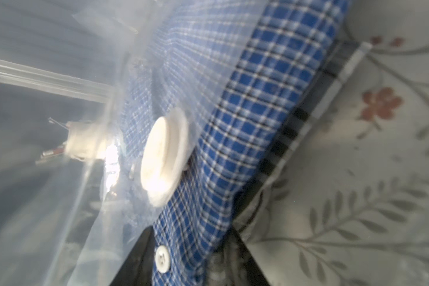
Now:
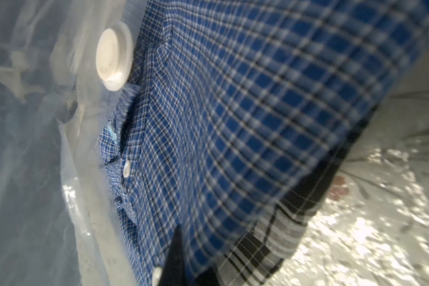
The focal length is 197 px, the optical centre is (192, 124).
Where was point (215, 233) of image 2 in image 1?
moved
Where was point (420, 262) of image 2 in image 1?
out of view
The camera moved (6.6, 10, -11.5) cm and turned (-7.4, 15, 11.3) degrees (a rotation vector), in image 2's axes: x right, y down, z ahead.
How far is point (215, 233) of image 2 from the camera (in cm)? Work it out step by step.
In image 1: it moved, so can't triangulate
Depth by eye: about 7.2 cm
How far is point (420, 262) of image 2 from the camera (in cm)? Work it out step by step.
In image 1: out of view, so can't triangulate
Depth by eye: about 9.6 cm
